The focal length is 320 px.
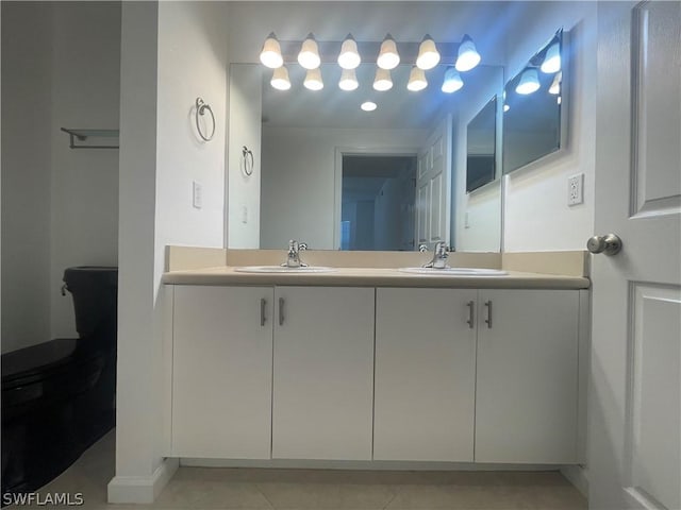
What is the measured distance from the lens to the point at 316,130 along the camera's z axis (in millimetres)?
1782

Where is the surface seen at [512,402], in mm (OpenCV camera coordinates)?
(632, 542, 1160)

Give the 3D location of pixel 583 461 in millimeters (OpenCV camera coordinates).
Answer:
(892, 759, 1156)

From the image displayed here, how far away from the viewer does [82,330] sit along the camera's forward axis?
1.44 metres

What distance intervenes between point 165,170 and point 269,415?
990 mm

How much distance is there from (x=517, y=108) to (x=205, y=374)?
6.09 feet

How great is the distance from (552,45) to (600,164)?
0.74 metres

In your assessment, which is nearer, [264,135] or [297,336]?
[297,336]

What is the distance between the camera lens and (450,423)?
1.17 m

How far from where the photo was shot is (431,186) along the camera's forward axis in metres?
1.77

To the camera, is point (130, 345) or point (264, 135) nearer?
point (130, 345)

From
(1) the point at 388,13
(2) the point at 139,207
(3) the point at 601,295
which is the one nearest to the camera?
(3) the point at 601,295

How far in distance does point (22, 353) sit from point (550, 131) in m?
2.37

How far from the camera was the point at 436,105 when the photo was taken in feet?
5.72

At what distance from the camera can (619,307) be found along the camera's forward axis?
0.86 m

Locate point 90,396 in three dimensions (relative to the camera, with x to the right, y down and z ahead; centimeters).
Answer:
(-115, 66, 146)

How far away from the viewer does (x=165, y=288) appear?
1.17 meters

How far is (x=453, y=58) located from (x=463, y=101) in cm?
23

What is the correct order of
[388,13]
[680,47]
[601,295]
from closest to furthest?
[680,47] → [601,295] → [388,13]

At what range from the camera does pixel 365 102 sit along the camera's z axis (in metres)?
1.76

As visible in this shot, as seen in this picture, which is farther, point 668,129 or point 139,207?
point 139,207

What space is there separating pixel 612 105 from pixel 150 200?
1.45 meters

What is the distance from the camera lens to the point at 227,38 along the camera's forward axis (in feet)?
5.69
